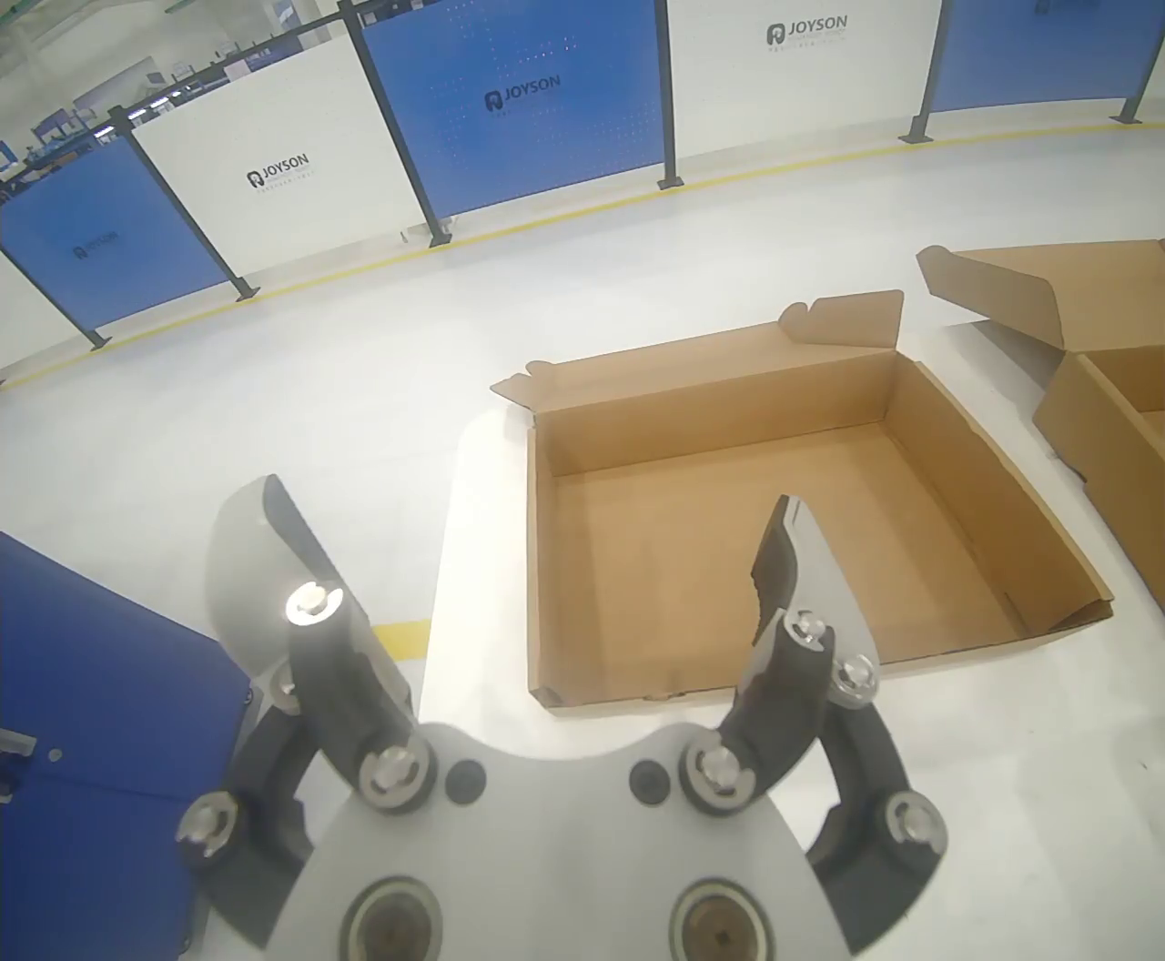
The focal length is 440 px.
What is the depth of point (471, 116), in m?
2.326
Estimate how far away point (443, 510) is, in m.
1.432
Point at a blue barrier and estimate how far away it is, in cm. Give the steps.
Position in the image: (511, 98)
Edge pixels: (397, 120), (657, 55)
Span in pixels = √((657 - 397)² + (120 - 55)²) = 268 px
True span ≈ 143.9 cm
Distance = focal length · true span / span in pixels = 440 · 143.9 / 268 = 236.3 cm
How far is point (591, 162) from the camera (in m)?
2.562
